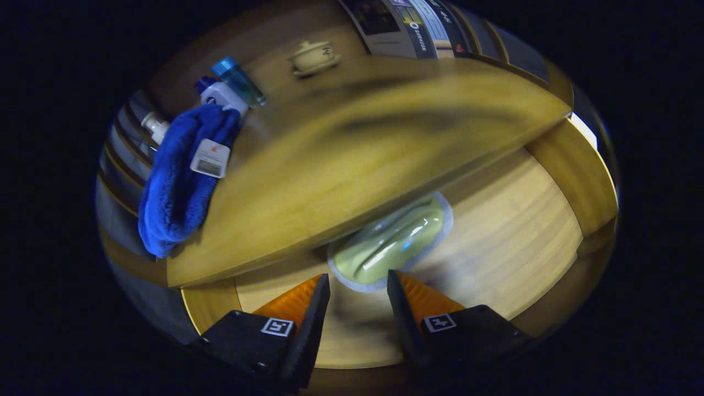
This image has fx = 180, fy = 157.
**Quick sanity check: the countertop at x=352, y=160 more than 20 cm out from the camera? Return JSON.**
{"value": false}

**Quick sanity check: the spot at x=254, y=162 more than 20 cm out from the camera? Return JSON.**
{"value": false}

**Quick sanity check: the open drawer at x=511, y=220 more than 10 cm out from the camera? Return JSON.**
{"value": true}

**Quick sanity check: the spot at x=478, y=220 more than 8 cm out from the camera? Return JSON.**
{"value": true}

